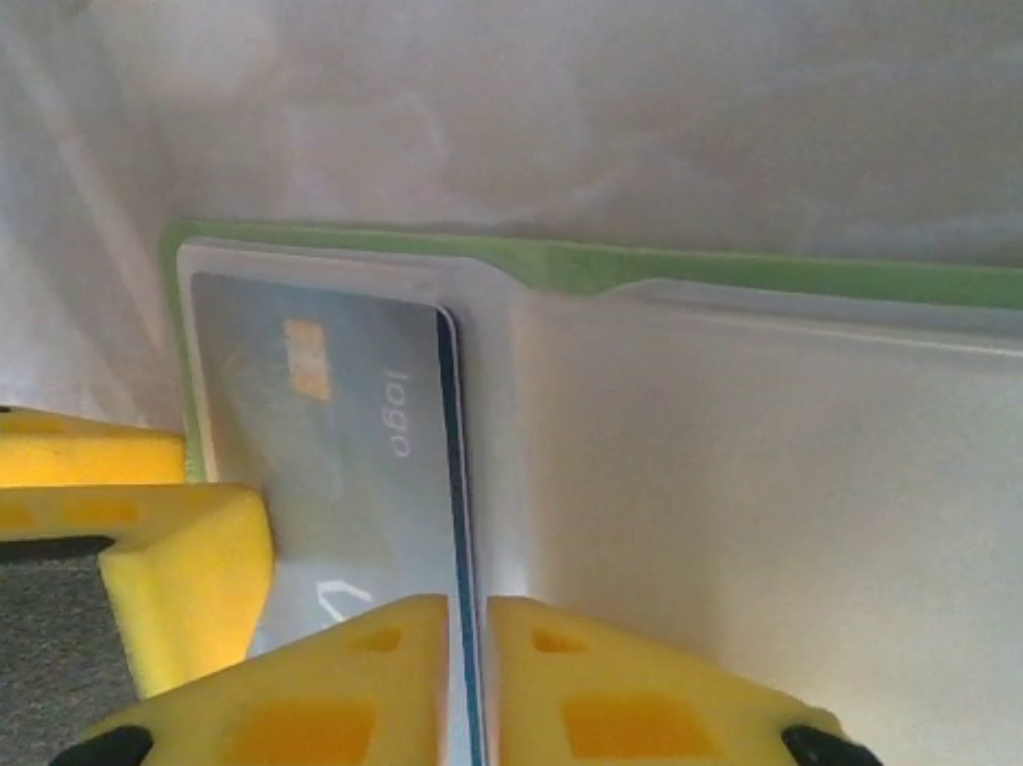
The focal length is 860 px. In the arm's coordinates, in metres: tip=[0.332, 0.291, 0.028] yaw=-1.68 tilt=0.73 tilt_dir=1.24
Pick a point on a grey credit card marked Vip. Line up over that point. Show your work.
Grey credit card marked Vip: at (330, 398)
Where the gripper would land: (539, 586)
Offset right in the picture: about -0.035 m
Offset up in the picture: about 0.015 m
Picture right, in the arm's axes = (cos(yaw), sin(yaw)) = (cos(-1.68), sin(-1.68)) = (-0.109, -0.994)
Picture up, in the arm's axes = (-sin(yaw), cos(yaw)) = (0.994, -0.109)
Move = offset right * picture right + offset up * picture up = -0.035 * (-0.109, -0.994) + 0.015 * (0.994, -0.109) = (0.019, 0.033) m
Goal = tip + move = (0.332, 0.291) + (0.019, 0.033) = (0.351, 0.324) m
Distance to move = sqrt(0.019^2 + 0.033^2) = 0.038 m
Lined up already (within 0.02 m)? 0.038 >= 0.02, so no
